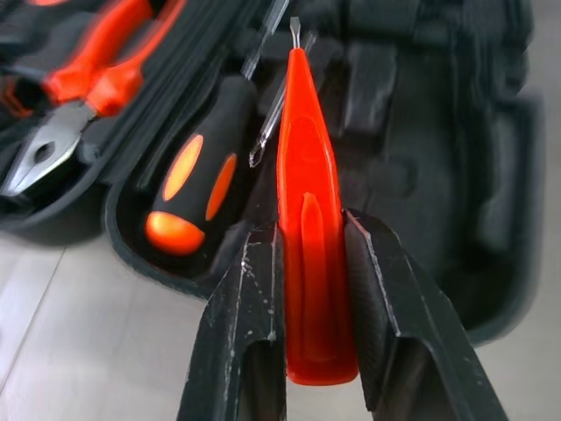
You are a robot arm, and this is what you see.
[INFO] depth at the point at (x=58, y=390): 116 millimetres
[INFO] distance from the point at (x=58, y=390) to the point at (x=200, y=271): 61 millimetres
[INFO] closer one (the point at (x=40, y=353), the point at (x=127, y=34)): the point at (x=40, y=353)
